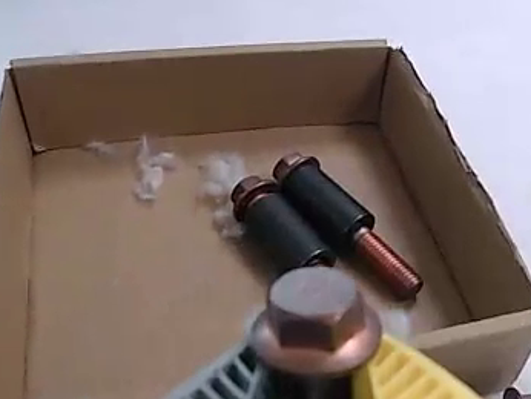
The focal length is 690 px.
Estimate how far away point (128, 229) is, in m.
0.273
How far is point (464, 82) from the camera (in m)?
0.347
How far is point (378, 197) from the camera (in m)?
0.295
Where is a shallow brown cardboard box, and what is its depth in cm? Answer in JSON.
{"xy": [108, 293], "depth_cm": 25.4}
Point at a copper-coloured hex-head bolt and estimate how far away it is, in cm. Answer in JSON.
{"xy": [319, 198], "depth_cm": 27.2}
